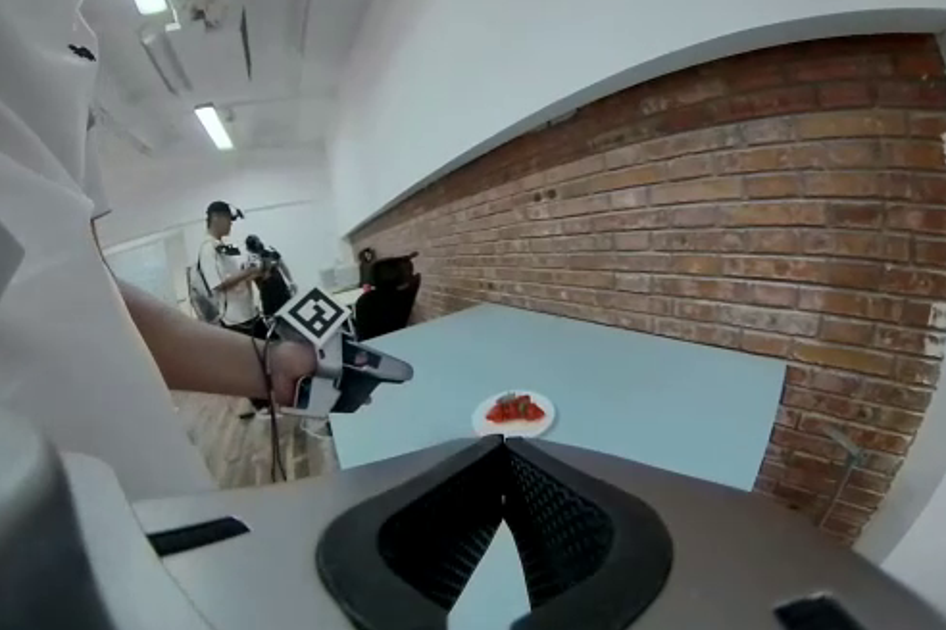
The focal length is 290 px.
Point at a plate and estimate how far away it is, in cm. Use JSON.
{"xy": [516, 425], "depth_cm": 48.9}
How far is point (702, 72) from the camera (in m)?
0.51
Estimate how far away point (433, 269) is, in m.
1.90
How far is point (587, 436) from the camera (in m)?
0.45
